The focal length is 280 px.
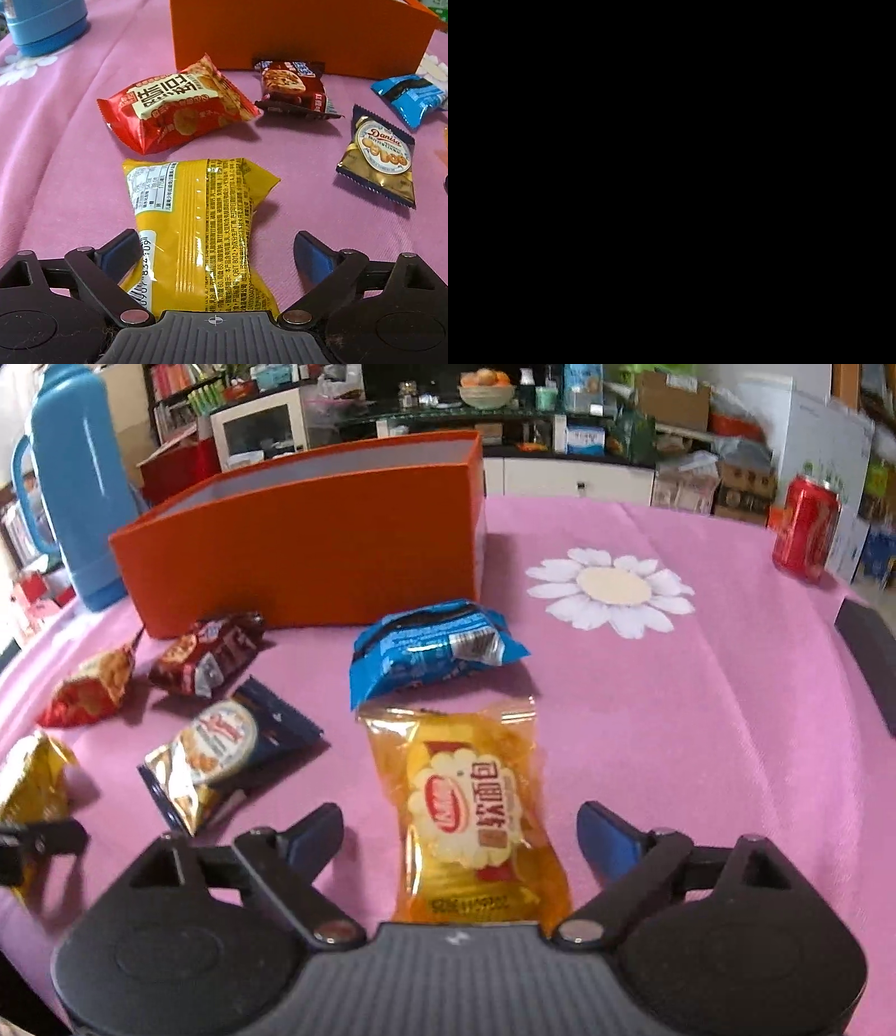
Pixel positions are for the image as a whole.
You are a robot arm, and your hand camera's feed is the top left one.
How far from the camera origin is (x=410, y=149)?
187mm

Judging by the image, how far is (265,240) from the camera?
16.1cm

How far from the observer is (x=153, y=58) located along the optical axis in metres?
0.277

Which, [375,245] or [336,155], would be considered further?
[336,155]

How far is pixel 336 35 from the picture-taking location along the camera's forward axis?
22.4 cm

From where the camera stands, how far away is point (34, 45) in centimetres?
28.4

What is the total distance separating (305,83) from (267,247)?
138 mm

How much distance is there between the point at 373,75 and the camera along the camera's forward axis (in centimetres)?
26.3

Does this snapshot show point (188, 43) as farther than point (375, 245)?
Yes

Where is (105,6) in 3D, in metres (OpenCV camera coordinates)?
(-0.213, -0.316, 0.395)

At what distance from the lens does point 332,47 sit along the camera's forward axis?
23.5cm

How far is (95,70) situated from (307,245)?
27.5 cm

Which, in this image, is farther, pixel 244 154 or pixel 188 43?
pixel 188 43

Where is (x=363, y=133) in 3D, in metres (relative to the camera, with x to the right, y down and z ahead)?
(0.105, -0.036, 0.188)

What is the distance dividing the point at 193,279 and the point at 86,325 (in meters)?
0.059

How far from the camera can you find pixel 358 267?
0.282ft

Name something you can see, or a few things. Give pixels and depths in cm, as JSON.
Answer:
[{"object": "yellow pack", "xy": [198, 221], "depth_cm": 12.3}]

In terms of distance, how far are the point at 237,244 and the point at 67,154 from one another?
0.159m
